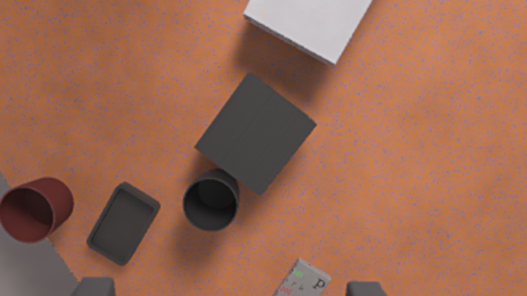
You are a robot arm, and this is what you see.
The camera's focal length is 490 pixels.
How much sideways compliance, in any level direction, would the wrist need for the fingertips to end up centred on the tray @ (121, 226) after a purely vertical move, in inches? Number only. 6.3
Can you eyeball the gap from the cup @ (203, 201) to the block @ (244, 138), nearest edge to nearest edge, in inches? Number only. 0.2
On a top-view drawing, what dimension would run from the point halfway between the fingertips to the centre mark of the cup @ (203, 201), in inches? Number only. 2.7
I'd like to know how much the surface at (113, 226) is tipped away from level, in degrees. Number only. 0
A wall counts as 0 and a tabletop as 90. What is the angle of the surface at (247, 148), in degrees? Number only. 90
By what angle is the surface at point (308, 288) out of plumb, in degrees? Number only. 90
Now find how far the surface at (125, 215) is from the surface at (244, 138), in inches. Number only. 6.0
